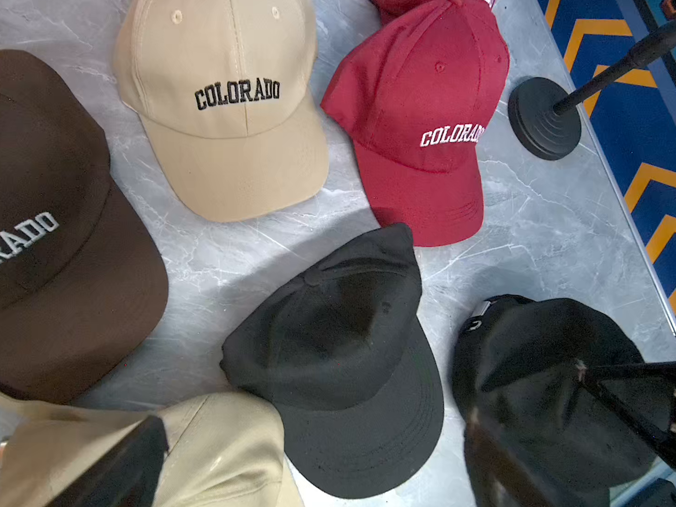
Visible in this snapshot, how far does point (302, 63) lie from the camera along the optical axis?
31.6 cm

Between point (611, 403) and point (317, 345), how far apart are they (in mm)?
236

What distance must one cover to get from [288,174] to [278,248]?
0.07 metres

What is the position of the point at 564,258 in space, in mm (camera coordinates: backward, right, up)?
(-434, 298, -6)

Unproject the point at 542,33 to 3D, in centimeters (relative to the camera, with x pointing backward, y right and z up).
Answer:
(-51.8, 32.2, 32.7)

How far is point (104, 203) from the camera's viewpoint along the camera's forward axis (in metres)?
0.25

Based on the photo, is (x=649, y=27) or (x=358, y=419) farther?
(x=649, y=27)

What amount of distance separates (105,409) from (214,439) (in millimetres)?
118

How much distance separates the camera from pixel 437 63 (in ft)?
0.95

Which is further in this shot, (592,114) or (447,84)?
(592,114)

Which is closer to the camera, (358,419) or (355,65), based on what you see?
(358,419)

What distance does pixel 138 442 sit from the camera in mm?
75

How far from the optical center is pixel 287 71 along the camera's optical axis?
0.29 meters

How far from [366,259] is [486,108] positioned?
188mm

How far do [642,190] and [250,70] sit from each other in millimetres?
629

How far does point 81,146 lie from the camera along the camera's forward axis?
23.0 cm

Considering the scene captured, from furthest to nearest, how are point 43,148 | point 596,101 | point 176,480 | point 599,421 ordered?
point 596,101 > point 599,421 > point 43,148 > point 176,480

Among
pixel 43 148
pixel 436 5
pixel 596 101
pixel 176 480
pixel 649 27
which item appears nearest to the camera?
pixel 176 480

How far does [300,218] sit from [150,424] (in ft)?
0.85

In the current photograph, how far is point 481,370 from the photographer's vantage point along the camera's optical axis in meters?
0.31

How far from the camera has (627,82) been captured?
52.4cm

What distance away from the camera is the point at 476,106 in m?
0.31

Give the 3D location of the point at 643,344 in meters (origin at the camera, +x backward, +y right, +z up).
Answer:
(-0.447, 0.410, -0.116)
